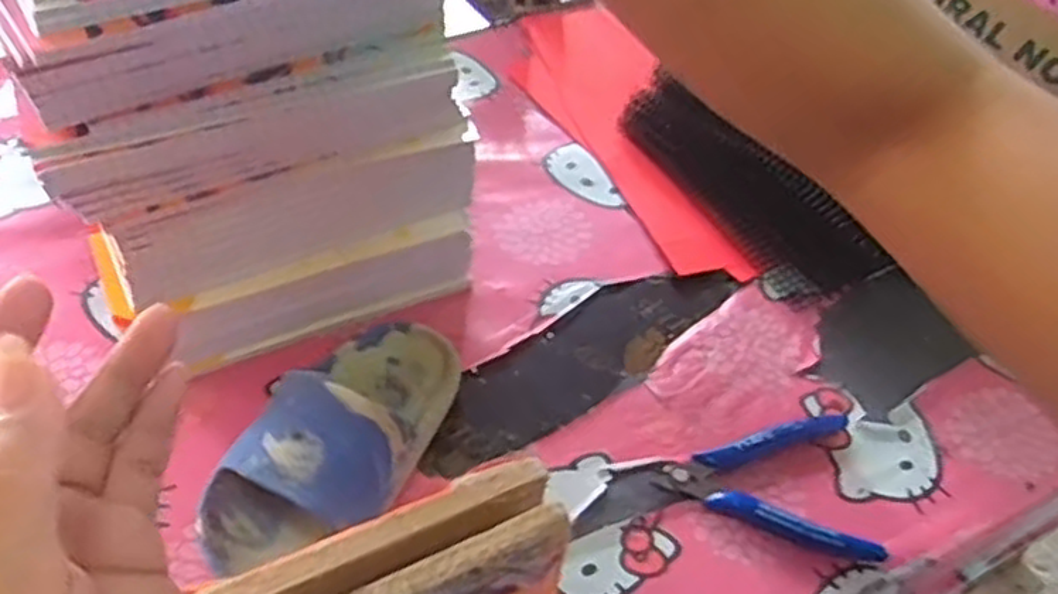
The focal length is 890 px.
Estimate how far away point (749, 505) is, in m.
0.47
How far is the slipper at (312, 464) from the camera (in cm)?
46.0
